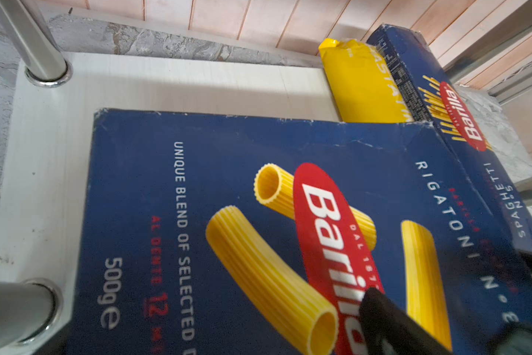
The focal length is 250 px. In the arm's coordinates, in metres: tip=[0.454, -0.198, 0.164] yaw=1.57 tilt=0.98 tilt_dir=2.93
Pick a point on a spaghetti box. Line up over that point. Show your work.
Spaghetti box: at (459, 131)
Where the gripper would land: (236, 304)
Error right in the picture ≈ 0.260 m
Error up in the picture ≈ 0.146 m
Picture right, in the arm's axes = (cos(yaw), sin(yaw)) = (cos(1.57), sin(1.57)) = (0.001, 1.000)
Picture up, in the arm's axes = (-sin(yaw), cos(yaw)) = (-1.000, 0.001)
Move = error right × picture right + error up × picture up = 0.260 × (0.001, 1.000) + 0.146 × (-1.000, 0.001) = (-0.146, 0.260) m
New position = tip + move = (0.454, -0.198) + (-0.146, 0.260) = (0.308, 0.062) m
Distance to move = √((-0.146)² + 0.260²) = 0.298 m
Lined up before the move (within 0.02 m)? 0.298 ≥ 0.02, so no
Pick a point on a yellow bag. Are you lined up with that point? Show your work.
Yellow bag: at (359, 84)
Where the gripper would land: (236, 304)
Error right in the picture ≈ 0.152 m
Error up in the picture ≈ 0.188 m
Picture right, in the arm's axes = (cos(yaw), sin(yaw)) = (cos(1.57), sin(1.57)) = (0.001, 1.000)
Picture up, in the arm's axes = (-sin(yaw), cos(yaw)) = (-1.000, 0.001)
Move = error right × picture right + error up × picture up = 0.152 × (0.001, 1.000) + 0.188 × (-1.000, 0.001) = (-0.188, 0.152) m
New position = tip + move = (0.454, -0.198) + (-0.188, 0.152) = (0.266, -0.046) m
Distance to move = √((-0.188)² + 0.152²) = 0.242 m
Lined up (within 0.02 m)? 0.242 ≥ 0.02, so no
